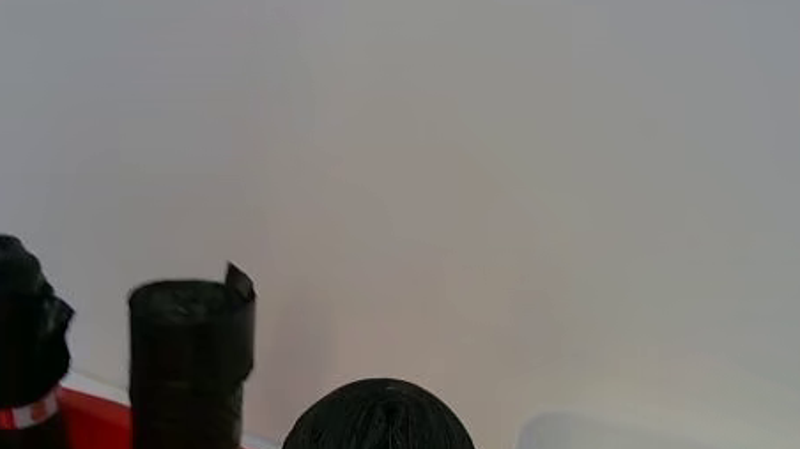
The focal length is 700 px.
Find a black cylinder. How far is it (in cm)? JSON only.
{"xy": [190, 326], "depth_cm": 24.7}
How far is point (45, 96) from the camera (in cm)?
39.7
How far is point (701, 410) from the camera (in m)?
0.33
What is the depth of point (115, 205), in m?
0.41
